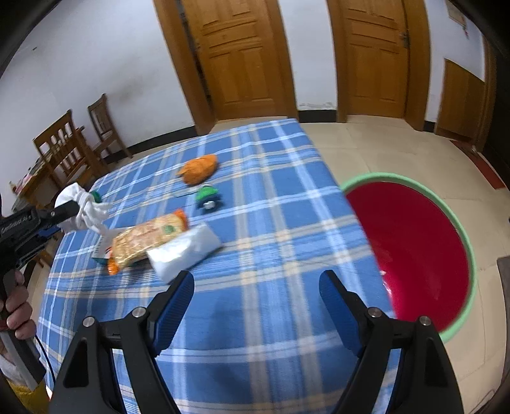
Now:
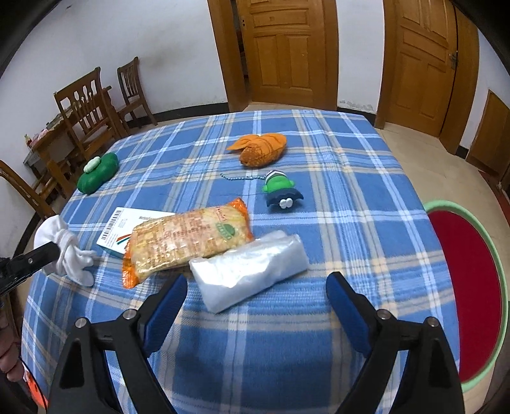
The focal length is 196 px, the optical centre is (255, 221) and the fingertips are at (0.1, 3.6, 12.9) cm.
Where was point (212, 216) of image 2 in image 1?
[160, 222]
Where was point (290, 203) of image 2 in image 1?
[213, 204]
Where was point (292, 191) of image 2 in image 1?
[213, 195]
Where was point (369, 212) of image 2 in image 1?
[278, 198]
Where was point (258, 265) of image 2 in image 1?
[183, 245]
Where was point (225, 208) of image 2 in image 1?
[168, 215]
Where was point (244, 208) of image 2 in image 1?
[183, 214]
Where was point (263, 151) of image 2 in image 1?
[197, 171]
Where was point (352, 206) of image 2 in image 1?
[263, 197]
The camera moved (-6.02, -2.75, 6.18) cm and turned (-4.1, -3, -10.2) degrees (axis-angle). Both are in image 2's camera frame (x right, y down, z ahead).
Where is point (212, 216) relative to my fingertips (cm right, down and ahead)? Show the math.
Same point in image 1: (160, 222)
Lens distortion: too large to triangulate
Depth by eye ≈ 14.0 cm
Right of the camera = (x - centre x) × depth / focal length = (212 - 255) × 14.0 / 196 = -3.1 cm
Down from the camera = (y - centre y) × depth / focal length = (216 - 221) × 14.0 / 196 = -0.4 cm
From the fingertips = (right, down, depth) - fingertips = (-3.1, -0.4, 14.0) - (0.1, 3.6, 12.9) = (-3.2, -4.0, 1.1) cm
Would the fingertips close on that exact spot? no
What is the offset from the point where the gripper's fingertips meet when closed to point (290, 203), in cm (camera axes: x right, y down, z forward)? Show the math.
Same point in image 1: (213, 204)
Lens distortion: small
Corrected for the turn = (213, 204) rotated by (4.1, 3, 10.2) degrees = (228, 184)
Shift in x = 228 - 290 = -62 px
Pixels from centre = 228 - 255 = -27 px
Depth = (focal length × move right - pixels from centre × move ahead) / shift = (196 × (-6.02) - (-27) × 6.18) / (-62) = (-1179.92 - (-166.86)) / (-62) = -1013.06 / (-62) = 16.3 cm
Right of the camera = (x - centre x) × depth / focal length = (290 - 255) × 16.3 / 196 = 2.9 cm
Down from the camera = (y - centre y) × depth / focal length = (203 - 221) × 16.3 / 196 = -1.5 cm
From the fingertips = (right, down, depth) - fingertips = (2.9, -1.5, 16.3) - (0.1, 3.6, 12.9) = (2.8, -5.1, 3.4) cm
Would the fingertips close on that exact spot? no
